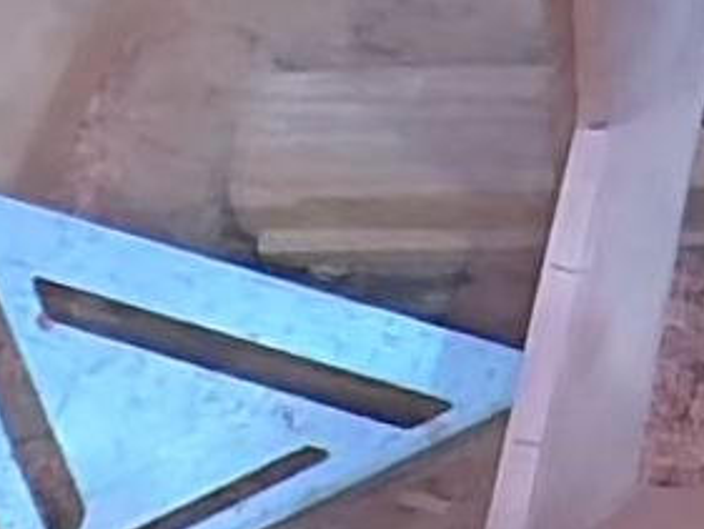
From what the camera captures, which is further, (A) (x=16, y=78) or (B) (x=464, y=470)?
(A) (x=16, y=78)

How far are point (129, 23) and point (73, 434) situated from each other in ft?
0.91

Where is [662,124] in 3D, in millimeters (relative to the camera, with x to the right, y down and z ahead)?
(138, -62, 652)

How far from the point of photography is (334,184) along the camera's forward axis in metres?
0.78

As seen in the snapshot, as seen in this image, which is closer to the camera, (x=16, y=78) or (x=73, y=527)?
(x=73, y=527)

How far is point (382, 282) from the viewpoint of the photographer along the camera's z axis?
32.66 inches

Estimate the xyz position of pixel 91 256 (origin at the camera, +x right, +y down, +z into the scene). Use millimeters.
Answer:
(-139, -4, 817)

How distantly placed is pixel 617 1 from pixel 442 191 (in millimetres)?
210

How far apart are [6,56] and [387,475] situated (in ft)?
1.16

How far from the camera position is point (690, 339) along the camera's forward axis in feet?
2.50

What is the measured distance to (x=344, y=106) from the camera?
80.1cm

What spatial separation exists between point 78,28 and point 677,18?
431mm

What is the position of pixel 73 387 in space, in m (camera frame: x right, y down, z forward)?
(-0.145, 0.065, 0.800)

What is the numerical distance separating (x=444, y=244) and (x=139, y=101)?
0.22 m

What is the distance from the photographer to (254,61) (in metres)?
0.92

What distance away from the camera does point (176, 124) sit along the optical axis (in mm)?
913

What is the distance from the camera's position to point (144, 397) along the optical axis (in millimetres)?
791

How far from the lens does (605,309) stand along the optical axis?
58.8cm

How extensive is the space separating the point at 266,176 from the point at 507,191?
0.13 metres

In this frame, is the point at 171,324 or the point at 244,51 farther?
the point at 244,51

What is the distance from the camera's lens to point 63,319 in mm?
816
